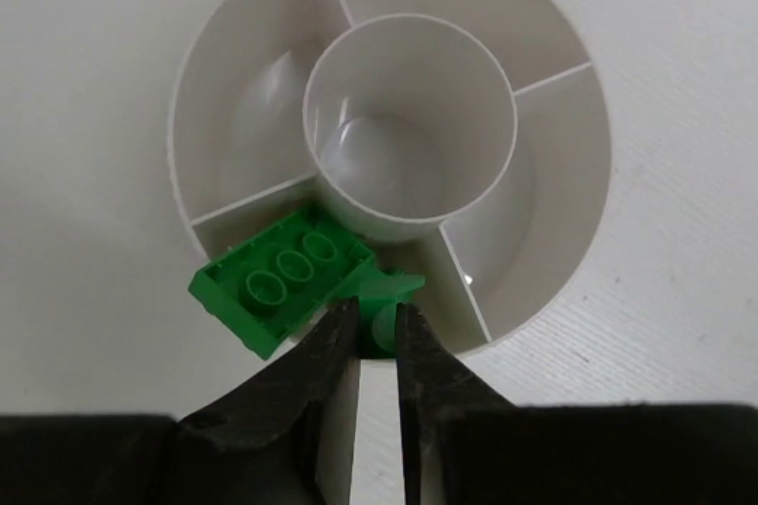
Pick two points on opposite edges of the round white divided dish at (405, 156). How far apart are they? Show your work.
Physical span ≈ 14.8 cm
Edges: (194, 44), (605, 204)
Apparent span = √((605 - 194)² + (204 - 44)²) = 441 px
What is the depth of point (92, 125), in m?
0.265
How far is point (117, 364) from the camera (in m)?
0.259
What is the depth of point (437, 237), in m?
0.190
